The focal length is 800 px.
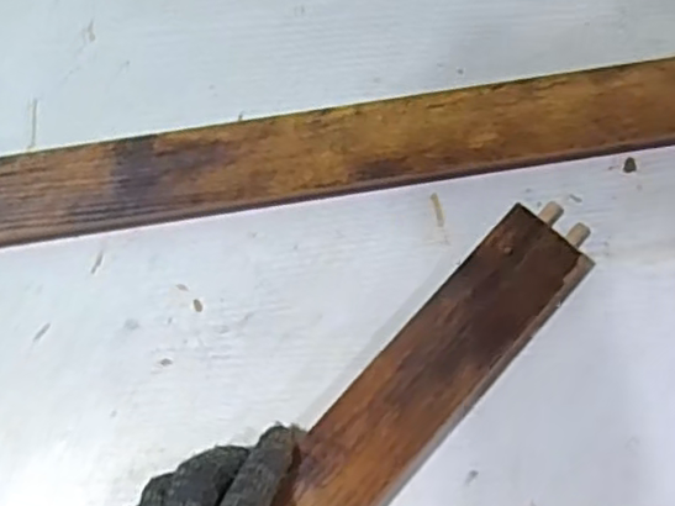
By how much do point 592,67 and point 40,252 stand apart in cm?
35.9

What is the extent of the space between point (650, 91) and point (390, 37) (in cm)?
16.9

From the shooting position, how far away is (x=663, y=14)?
0.527 metres

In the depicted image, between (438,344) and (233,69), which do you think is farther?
(233,69)

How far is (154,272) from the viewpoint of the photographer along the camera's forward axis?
48.1 centimetres

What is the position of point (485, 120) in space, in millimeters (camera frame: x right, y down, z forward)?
(91, -82, 489)

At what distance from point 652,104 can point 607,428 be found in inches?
7.90

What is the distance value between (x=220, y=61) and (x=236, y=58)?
0.42 inches

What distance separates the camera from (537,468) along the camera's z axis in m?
0.441

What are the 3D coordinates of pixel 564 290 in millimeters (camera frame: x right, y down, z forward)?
(131, 22, 457)

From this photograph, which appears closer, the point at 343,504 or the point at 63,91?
the point at 343,504

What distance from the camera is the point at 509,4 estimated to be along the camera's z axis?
53.0 cm

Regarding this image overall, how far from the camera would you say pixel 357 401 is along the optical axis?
0.440 meters

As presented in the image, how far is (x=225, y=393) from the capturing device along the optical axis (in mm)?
458

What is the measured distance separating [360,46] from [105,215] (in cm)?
19.7

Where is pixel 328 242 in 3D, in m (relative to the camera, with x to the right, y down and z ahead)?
(-0.005, -0.006, 0.482)

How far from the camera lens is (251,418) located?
0.453 meters

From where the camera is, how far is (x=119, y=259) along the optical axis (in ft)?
1.589

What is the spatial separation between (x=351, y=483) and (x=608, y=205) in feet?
0.744

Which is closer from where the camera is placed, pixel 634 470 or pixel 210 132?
pixel 634 470

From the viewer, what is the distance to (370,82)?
1.706 ft
